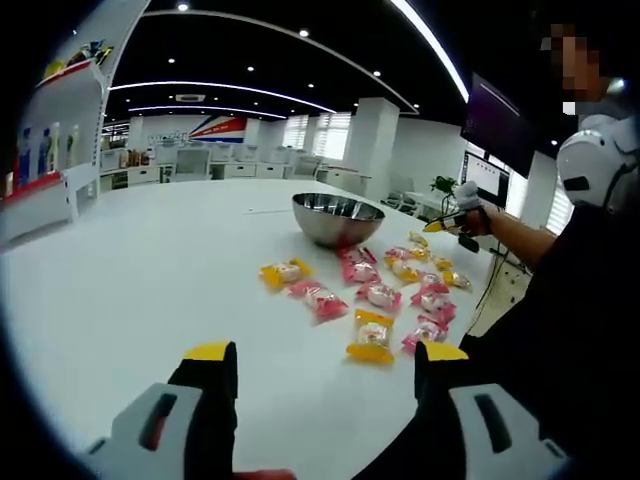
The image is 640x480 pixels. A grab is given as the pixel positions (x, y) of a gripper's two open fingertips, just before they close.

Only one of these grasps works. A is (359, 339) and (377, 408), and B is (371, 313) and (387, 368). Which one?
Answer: B

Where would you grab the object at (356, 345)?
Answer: [[345, 331], [395, 343]]

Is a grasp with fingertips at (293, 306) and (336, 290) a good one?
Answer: Yes

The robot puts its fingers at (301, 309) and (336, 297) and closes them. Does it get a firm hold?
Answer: Yes

